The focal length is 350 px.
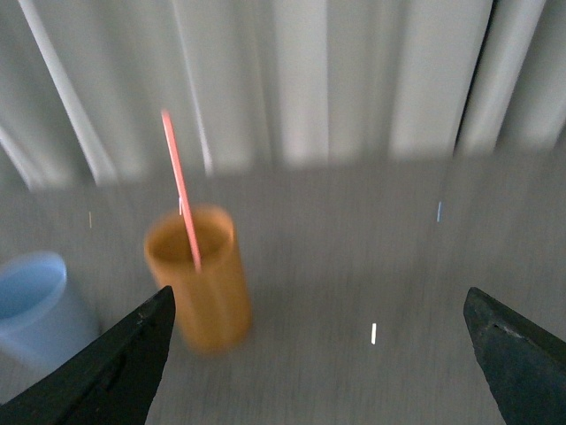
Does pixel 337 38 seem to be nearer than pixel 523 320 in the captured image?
No

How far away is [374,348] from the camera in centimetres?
35.9

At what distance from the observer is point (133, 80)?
0.548 metres

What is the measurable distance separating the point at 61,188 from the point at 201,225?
420 millimetres

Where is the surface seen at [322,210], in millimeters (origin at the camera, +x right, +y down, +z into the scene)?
(58, -10, 526)

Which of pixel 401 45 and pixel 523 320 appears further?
pixel 401 45

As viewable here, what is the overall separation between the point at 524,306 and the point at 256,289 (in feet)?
0.986

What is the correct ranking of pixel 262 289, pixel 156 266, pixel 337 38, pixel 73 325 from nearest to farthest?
pixel 156 266, pixel 73 325, pixel 262 289, pixel 337 38

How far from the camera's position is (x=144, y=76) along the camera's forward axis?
55.6 cm

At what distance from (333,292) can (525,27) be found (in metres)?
0.457

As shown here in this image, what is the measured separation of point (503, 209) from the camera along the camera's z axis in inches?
19.66

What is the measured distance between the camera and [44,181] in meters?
0.632

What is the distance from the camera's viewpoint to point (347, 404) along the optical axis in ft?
1.056

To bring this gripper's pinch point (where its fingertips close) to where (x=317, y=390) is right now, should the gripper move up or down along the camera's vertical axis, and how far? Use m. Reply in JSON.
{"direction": "down", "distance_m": 0.142}

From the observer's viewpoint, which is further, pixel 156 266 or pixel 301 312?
pixel 301 312

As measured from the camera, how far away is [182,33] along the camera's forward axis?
0.476m

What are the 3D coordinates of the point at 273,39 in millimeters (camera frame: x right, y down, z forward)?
(-14, -262, 516)

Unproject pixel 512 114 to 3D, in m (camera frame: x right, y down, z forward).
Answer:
(0.399, -0.179, 0.607)

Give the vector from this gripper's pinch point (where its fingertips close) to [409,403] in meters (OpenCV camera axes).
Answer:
(0.107, 0.147, 0.218)

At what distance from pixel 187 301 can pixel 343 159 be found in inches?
16.17

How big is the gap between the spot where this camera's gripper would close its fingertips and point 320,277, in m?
0.336

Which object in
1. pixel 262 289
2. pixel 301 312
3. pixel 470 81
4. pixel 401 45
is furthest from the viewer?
pixel 470 81

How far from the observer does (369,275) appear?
428 millimetres

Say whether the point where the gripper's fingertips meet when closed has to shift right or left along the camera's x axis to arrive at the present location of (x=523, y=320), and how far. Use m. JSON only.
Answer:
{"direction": "right", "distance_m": 0.050}

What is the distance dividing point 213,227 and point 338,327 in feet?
0.561

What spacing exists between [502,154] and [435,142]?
0.372 feet

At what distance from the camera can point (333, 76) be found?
0.528 meters
